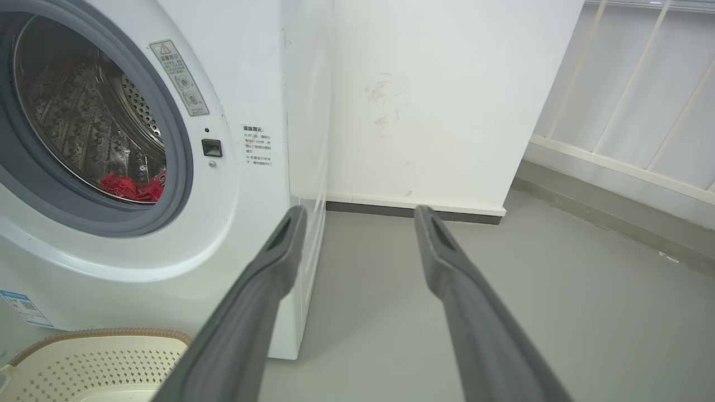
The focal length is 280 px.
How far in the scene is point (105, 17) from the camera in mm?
270

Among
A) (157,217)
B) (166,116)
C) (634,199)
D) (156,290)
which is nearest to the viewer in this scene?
(166,116)

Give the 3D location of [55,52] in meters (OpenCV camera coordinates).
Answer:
(-0.550, -0.267, 0.475)

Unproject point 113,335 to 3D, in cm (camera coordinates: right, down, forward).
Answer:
(-41.4, 23.6, 45.5)

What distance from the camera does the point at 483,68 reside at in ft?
2.64

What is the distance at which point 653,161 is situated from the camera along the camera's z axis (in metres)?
1.16

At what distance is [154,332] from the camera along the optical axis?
461 mm

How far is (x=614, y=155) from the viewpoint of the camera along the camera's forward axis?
1.20 meters

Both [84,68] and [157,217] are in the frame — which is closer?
[157,217]

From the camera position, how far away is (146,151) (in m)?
0.70

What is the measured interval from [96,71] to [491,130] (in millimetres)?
1077

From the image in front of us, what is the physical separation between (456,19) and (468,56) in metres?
0.11

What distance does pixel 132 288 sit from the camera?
46.0 centimetres

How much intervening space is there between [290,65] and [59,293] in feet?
1.99

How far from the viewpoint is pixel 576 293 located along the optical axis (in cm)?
81.1

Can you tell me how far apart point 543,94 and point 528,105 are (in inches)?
1.98

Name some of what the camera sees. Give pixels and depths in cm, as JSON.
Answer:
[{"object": "white railing", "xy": [632, 81], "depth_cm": 106.1}, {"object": "basket", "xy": [95, 358], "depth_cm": 47.0}]

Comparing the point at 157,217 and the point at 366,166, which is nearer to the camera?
the point at 157,217
